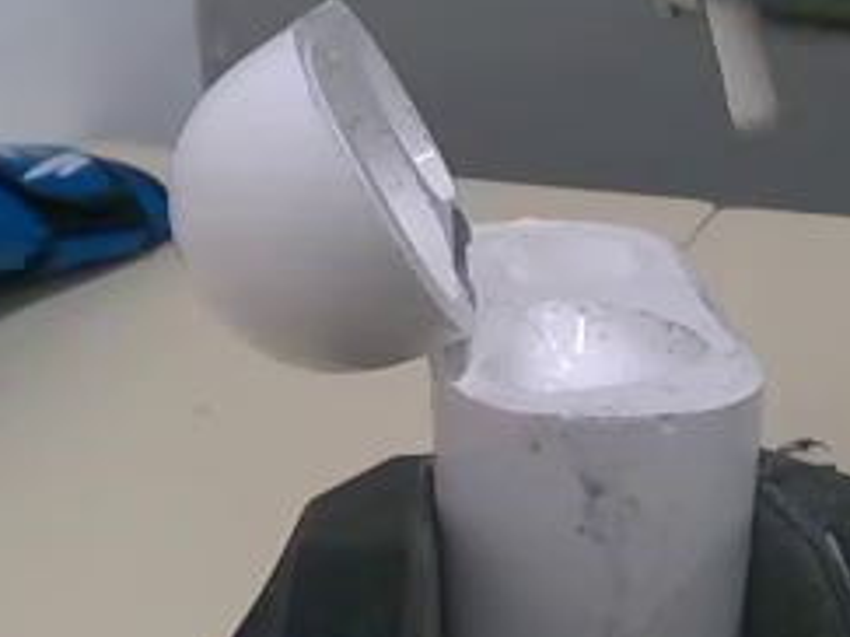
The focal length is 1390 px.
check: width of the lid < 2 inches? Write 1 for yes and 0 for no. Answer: 1
